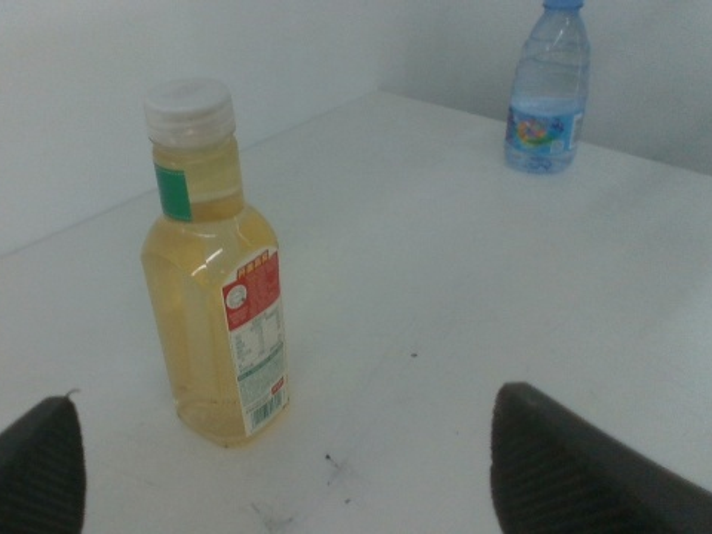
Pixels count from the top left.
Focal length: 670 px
**Relative to my fingertips, how far to the side is the bottle at (211,245), in centimetres?**
left by 2.9

**The bottle at (211,245): how far in front of the fingers, along the direction the hand points, in centimetres? Digits only.**
19.0

